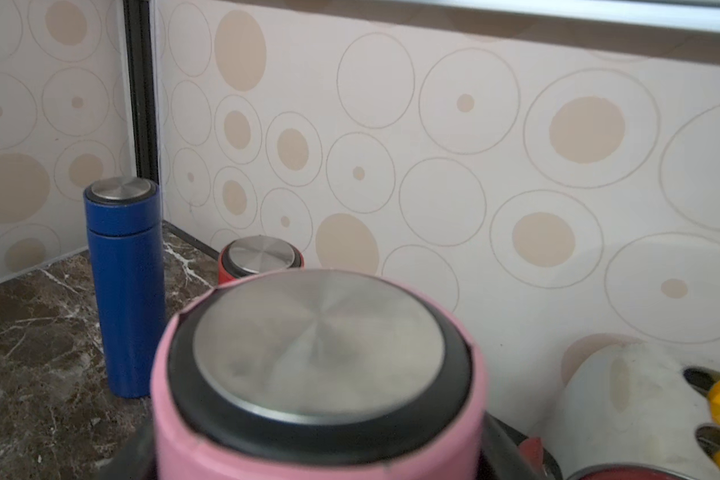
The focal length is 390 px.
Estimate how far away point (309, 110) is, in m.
0.529
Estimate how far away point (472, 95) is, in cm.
40.7
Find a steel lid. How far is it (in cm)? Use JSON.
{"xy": [259, 254], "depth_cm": 28.5}
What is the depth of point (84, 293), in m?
0.553
